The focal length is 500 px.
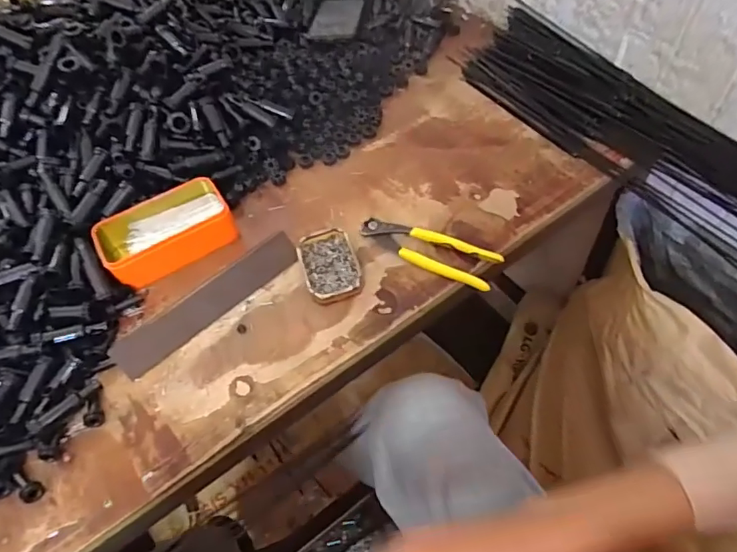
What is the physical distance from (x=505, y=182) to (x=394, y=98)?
21.7cm

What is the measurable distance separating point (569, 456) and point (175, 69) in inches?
33.06

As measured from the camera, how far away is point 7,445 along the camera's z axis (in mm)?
478

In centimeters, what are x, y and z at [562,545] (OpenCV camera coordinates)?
(12.1, 16.8, 30.6)

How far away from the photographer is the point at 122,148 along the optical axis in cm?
61.9

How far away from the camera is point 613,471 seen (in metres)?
0.751

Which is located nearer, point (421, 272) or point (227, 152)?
point (421, 272)

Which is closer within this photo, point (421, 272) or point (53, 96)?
point (421, 272)

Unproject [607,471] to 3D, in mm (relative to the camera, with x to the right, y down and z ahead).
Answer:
(372, 303, 761)

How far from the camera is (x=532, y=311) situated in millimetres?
1044

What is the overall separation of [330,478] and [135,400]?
2.353ft

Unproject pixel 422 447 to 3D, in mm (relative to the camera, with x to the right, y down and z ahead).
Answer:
(56, 178, 519)

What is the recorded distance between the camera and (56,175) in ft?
1.999

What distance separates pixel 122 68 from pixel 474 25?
1.696 feet

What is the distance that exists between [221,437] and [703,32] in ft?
2.181

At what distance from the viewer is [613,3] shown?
23.82 inches

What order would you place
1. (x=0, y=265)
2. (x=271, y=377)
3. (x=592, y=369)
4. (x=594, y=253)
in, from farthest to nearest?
(x=594, y=253) → (x=592, y=369) → (x=0, y=265) → (x=271, y=377)

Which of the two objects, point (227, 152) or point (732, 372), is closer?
point (732, 372)

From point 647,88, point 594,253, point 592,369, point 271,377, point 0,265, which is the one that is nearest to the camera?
point 271,377

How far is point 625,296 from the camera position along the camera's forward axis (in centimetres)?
63.7

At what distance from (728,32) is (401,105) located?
0.388 m

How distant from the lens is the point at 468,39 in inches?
29.62

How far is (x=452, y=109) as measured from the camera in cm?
69.7
